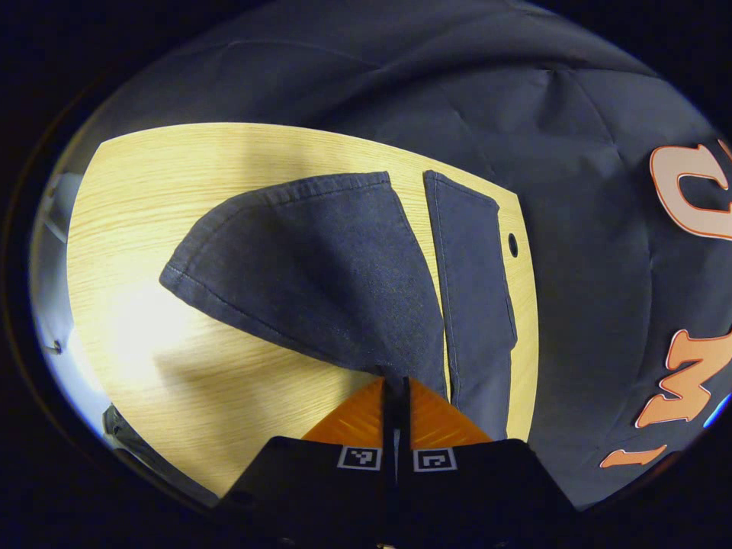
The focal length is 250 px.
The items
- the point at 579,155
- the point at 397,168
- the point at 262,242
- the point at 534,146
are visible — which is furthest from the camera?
the point at 534,146

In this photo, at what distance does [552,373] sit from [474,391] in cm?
47.5

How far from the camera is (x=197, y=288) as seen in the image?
12.4 centimetres

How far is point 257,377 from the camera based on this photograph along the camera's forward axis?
14.4 centimetres

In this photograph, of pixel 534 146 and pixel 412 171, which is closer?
pixel 412 171

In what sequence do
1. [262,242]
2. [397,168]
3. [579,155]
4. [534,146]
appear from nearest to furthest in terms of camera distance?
1. [262,242]
2. [397,168]
3. [579,155]
4. [534,146]

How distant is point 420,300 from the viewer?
244 millimetres

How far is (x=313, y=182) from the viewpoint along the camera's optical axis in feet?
0.601

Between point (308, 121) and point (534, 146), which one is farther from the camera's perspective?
point (308, 121)

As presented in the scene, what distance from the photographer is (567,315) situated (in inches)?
19.03

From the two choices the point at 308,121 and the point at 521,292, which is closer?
the point at 521,292

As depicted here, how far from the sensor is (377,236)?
0.218 m

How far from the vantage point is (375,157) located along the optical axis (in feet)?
0.784

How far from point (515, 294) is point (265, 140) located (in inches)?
20.80

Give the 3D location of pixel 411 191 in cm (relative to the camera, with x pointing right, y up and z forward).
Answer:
(5.1, 11.1, 26.6)

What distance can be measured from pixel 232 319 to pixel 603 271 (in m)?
0.706

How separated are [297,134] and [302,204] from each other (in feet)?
0.288

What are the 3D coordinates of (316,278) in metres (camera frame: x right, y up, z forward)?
(-0.036, -0.003, 0.177)

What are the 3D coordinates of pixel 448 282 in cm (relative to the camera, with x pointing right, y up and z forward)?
(10.1, -1.1, 28.5)

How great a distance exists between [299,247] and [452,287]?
0.657 ft

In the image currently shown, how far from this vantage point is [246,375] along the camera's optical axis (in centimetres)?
14.0

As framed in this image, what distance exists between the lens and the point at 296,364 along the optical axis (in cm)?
16.3

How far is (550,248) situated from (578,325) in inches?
10.16
